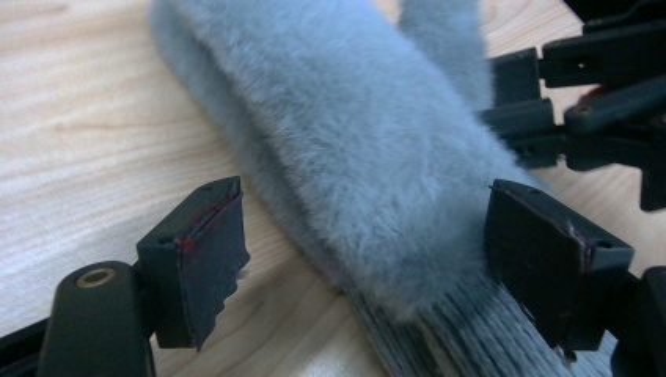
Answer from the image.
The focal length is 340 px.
The surface at (611, 40) or the surface at (525, 43): which one is farther away from the camera?
Answer: surface at (525, 43)
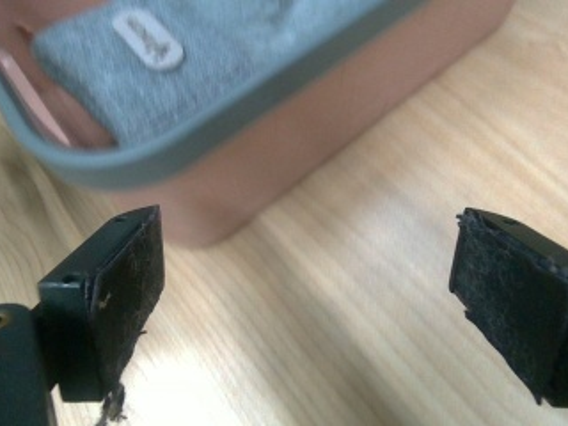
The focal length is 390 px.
The surface at (15, 185) or the surface at (316, 149): which one is farther away from the camera?
Answer: surface at (15, 185)
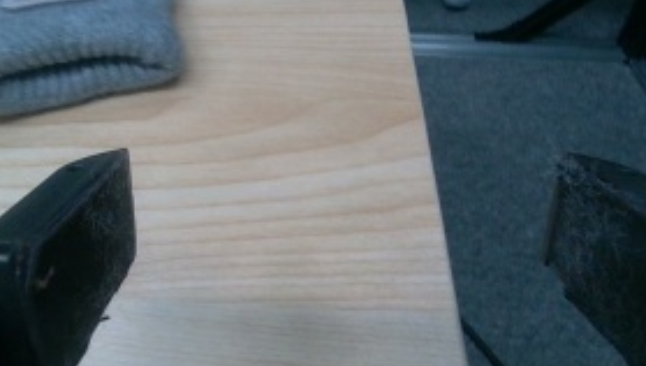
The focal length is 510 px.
The surface at (503, 68) or the surface at (387, 1): which one is farther away from the camera?
Answer: surface at (503, 68)
